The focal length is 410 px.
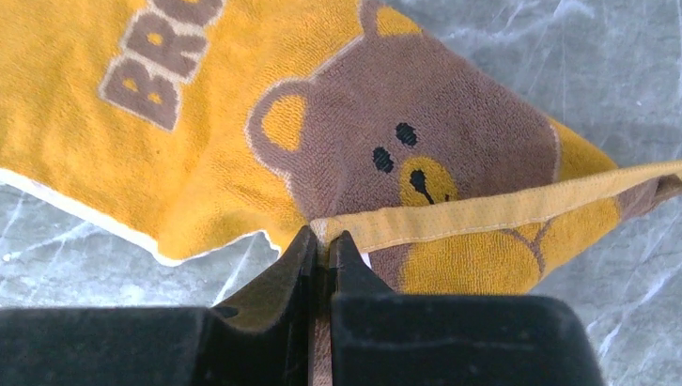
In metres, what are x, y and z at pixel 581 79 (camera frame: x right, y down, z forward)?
(0.133, -0.063, 0.223)

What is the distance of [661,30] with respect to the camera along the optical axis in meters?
0.23

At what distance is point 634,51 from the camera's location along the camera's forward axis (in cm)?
22.5

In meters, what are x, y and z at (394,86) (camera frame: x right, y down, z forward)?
(0.024, -0.048, 0.182)

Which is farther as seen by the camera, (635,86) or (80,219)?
(635,86)

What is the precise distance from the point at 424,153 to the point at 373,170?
0.03 metres

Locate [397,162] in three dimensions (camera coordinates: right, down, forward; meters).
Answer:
(0.025, -0.013, 0.182)

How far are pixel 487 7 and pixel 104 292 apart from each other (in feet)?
0.81

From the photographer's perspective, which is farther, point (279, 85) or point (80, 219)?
point (80, 219)

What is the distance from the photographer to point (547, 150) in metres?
0.20

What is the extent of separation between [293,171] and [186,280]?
0.09 meters

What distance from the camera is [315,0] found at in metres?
0.18

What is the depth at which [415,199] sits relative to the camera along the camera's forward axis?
7.20 inches

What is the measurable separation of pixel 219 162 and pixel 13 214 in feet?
0.36

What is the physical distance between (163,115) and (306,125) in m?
0.07

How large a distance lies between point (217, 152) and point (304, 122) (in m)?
0.04

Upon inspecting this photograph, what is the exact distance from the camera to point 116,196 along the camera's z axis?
193 mm

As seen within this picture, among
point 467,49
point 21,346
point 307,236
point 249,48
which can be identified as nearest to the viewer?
point 21,346

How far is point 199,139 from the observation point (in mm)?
193

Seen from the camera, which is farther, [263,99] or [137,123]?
[137,123]

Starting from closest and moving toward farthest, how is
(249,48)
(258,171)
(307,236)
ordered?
1. (307,236)
2. (258,171)
3. (249,48)

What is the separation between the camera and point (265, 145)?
16.6cm

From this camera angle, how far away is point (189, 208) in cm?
18.4
